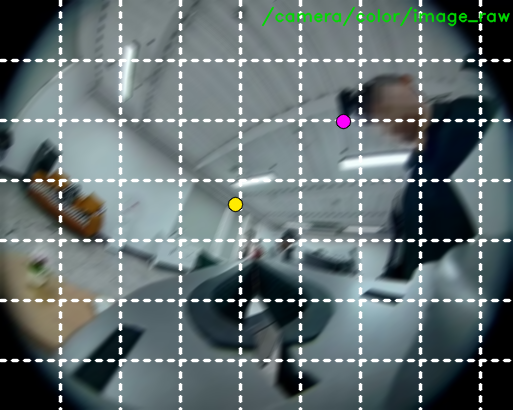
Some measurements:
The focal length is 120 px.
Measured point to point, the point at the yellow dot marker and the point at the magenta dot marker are 403 cm apart.
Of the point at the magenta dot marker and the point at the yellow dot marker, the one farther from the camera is the point at the yellow dot marker.
